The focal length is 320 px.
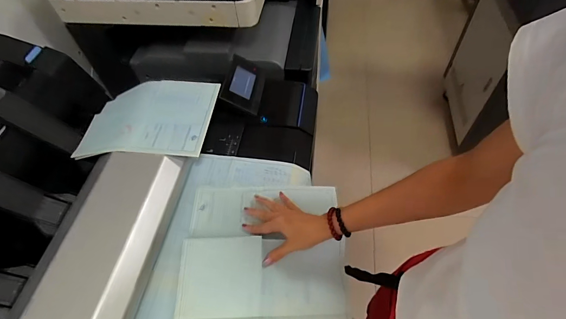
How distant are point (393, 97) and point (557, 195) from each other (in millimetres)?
1858

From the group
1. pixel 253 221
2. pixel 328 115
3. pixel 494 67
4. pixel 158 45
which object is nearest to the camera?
pixel 253 221

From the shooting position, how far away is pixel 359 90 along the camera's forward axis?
2130mm

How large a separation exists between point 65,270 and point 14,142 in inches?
10.98

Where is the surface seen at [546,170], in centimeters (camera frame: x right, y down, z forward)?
(18.9, 0.8, 23.1)

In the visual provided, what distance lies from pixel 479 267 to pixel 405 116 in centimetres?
180.7

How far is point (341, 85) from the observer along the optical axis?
2126 mm

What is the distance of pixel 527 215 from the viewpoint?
23.7cm

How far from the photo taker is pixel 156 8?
910 mm

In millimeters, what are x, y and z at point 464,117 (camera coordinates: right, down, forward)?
(997, -231, 1769)

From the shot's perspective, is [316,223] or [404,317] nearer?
[404,317]

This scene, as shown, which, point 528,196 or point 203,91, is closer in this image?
point 528,196

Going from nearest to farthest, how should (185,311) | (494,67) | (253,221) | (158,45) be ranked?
(185,311)
(253,221)
(158,45)
(494,67)

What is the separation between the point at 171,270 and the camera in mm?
598

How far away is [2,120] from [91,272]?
0.35 m

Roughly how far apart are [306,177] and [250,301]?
0.28 meters

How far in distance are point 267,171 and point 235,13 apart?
46.8 cm

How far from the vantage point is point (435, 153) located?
1.91m

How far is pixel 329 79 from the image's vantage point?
2114 millimetres

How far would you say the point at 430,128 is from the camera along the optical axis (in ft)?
6.27

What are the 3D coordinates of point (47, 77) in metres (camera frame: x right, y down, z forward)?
(-0.541, -0.188, 0.741)

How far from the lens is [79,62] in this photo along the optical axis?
1.23m

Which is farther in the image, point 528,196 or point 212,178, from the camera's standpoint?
point 212,178
